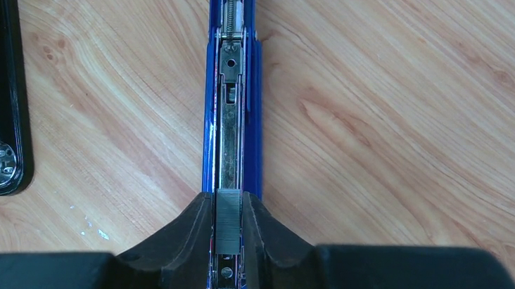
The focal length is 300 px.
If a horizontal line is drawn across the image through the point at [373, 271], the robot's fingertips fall above it.
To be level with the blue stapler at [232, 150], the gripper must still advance 2.4 cm.
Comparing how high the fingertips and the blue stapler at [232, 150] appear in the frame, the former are lower.
